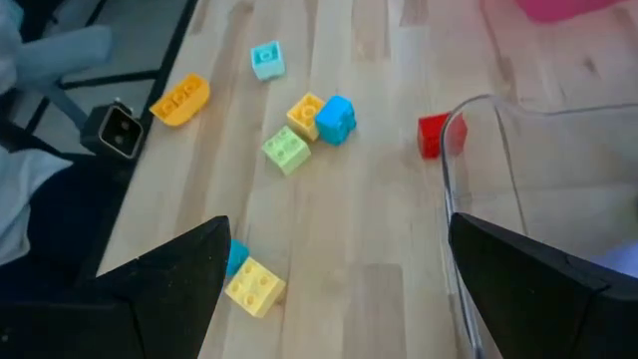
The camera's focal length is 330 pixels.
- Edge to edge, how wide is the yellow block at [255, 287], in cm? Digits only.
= 3.5
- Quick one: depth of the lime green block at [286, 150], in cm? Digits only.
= 29.2
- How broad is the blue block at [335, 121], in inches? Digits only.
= 1.6
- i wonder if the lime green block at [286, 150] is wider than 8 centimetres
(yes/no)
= no
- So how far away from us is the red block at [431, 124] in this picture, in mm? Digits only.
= 258
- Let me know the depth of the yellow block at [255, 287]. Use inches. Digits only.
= 9.4
